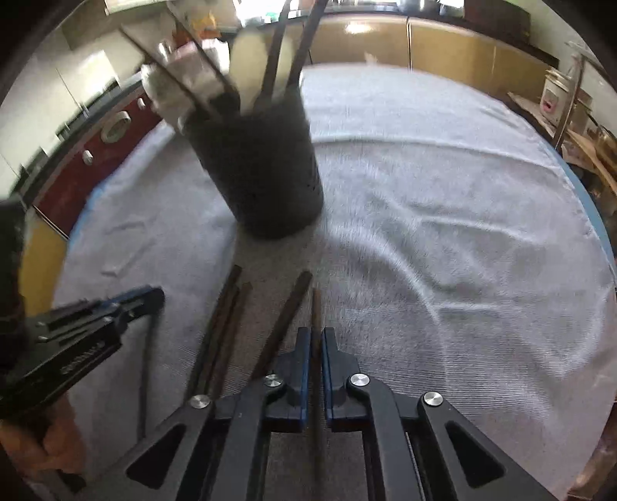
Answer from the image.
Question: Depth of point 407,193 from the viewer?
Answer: approx. 0.175 meters

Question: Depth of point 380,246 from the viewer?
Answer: approx. 0.157 meters

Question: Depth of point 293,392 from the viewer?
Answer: approx. 0.075 meters

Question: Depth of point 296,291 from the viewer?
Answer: approx. 0.152 meters

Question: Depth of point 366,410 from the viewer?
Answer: approx. 0.069 meters

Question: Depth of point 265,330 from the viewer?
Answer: approx. 0.145 meters

